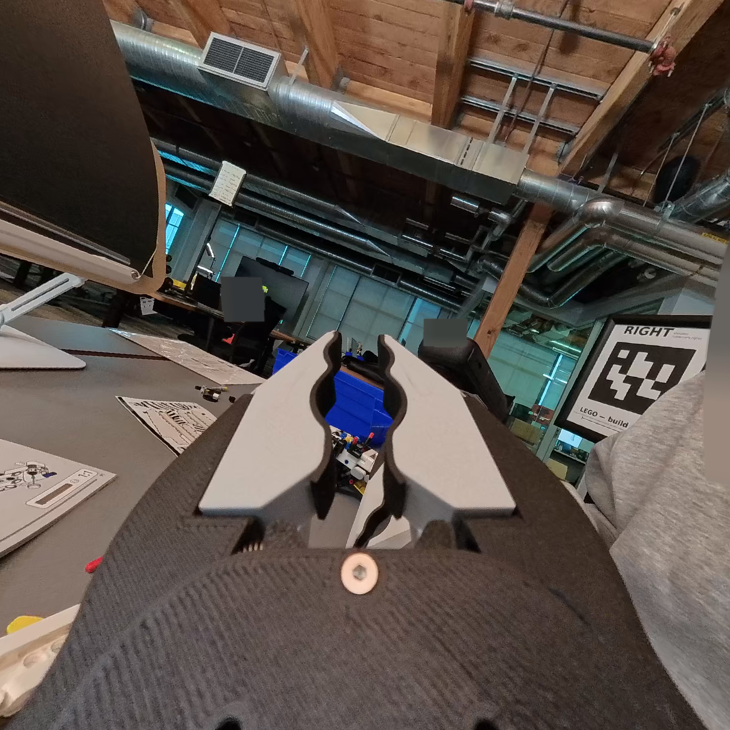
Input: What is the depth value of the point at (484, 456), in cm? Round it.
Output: 8 cm
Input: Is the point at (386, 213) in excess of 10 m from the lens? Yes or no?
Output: no
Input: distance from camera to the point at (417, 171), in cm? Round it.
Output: 277 cm
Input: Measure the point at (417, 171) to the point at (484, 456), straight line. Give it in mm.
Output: 3258 mm
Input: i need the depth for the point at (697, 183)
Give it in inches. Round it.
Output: 100 in
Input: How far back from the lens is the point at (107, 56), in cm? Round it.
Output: 40 cm
